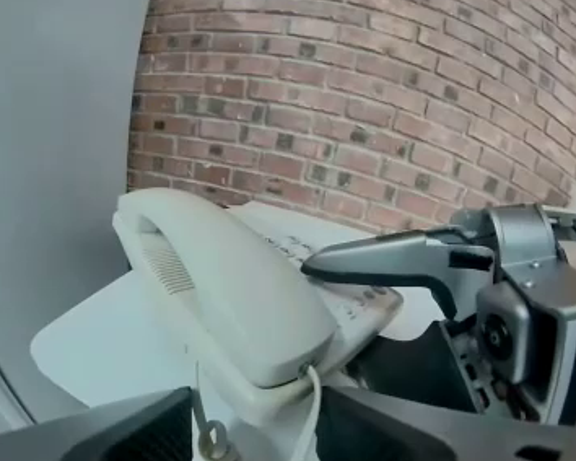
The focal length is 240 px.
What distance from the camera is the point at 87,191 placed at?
1.531ft

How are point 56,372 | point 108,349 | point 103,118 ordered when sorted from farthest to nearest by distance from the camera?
point 103,118
point 108,349
point 56,372

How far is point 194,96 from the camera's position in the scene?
0.598 m

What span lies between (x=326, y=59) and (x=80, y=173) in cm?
62.2

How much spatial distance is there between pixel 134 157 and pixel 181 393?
0.777 meters

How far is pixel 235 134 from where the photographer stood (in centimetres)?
61.8

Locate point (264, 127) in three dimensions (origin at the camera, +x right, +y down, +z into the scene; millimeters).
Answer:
(-54, -259, 609)

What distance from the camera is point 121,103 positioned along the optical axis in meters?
0.509

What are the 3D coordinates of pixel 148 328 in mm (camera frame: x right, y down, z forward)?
(-106, 73, 159)

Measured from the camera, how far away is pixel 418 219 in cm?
62.7

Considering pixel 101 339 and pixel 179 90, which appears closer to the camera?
pixel 101 339

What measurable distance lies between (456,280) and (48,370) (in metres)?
0.251

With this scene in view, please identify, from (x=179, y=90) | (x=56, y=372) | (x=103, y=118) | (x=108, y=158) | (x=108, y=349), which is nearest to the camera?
(x=56, y=372)

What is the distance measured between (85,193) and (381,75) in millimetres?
744

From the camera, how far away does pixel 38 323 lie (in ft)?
1.148

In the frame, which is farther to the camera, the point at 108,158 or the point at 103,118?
the point at 108,158

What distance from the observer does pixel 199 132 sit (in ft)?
2.049

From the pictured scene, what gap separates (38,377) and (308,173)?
2.771ft

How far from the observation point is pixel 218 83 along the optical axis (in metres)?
0.585

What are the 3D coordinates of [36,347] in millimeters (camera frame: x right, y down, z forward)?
(-170, 75, 103)

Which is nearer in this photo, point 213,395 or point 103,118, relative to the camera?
point 213,395

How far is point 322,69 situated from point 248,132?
9.36 inches

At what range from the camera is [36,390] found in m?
0.323
